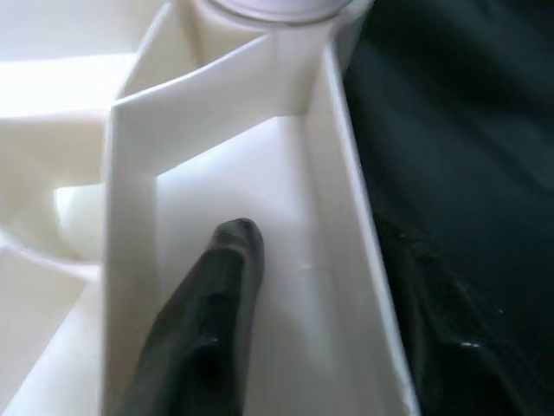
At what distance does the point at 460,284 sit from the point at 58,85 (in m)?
0.139

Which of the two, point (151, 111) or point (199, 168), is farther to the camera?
point (199, 168)

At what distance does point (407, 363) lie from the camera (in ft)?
0.207

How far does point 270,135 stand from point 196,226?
0.040 meters

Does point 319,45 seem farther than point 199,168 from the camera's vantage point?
No

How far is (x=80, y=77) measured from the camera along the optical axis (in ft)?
0.412

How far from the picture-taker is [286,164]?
4.69 inches

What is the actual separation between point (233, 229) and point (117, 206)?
0.103 feet

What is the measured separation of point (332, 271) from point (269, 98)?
5.5cm

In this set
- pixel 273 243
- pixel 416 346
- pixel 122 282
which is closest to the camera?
pixel 416 346

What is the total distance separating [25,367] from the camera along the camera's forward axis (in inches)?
4.11

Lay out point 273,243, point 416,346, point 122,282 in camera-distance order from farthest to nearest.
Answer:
point 273,243 > point 122,282 > point 416,346

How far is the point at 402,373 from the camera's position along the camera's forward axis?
6.4 centimetres

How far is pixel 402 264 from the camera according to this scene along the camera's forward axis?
0.067 meters

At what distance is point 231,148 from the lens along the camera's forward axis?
0.123 meters

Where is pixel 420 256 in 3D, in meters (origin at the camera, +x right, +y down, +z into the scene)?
(0.027, 0.009, 0.067)

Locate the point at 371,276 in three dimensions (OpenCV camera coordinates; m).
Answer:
(0.018, 0.014, 0.070)

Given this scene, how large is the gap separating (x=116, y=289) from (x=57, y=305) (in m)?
0.040

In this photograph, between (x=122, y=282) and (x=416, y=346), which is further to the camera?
(x=122, y=282)

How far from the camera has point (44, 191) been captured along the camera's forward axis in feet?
0.381

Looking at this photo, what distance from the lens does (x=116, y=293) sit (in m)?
0.081

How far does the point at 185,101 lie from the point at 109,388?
69 mm

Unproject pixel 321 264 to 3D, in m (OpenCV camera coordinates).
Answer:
(0.012, 0.017, 0.106)
